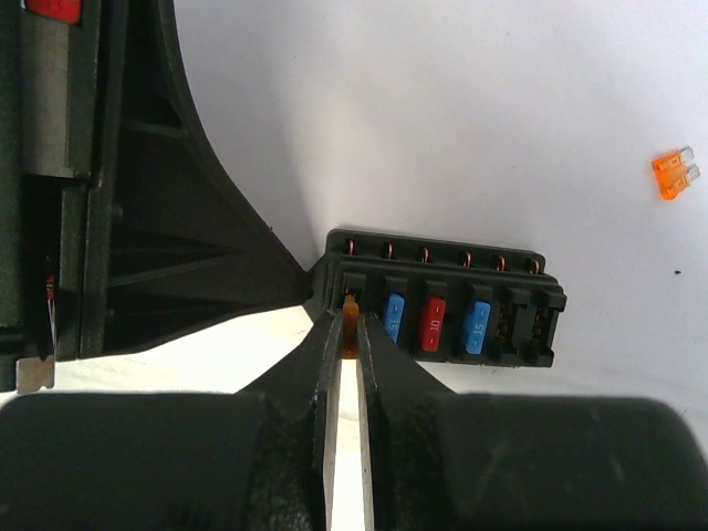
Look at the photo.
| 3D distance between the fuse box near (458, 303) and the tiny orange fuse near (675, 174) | 4.7 inches |
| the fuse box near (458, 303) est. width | 1.8 inches |
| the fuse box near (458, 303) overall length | 3.7 inches |
